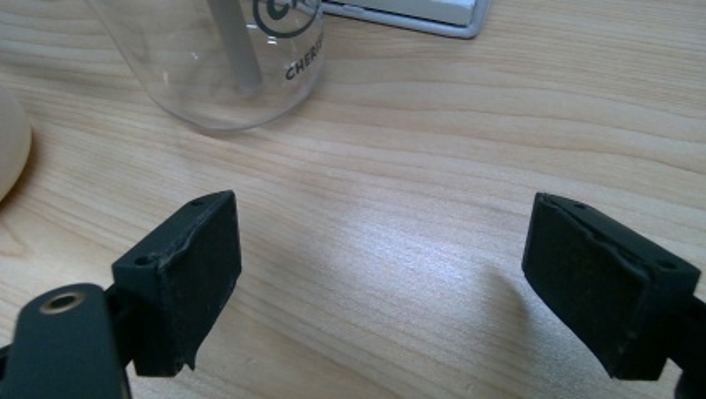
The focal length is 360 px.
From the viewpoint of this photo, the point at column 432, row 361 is 0.097m away.
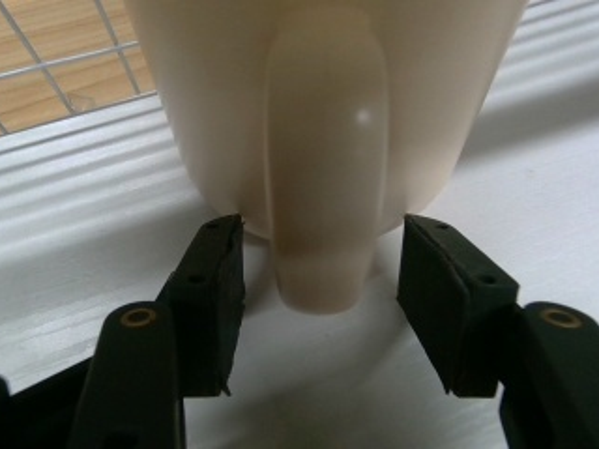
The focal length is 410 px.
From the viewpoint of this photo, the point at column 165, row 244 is 0.121m away.
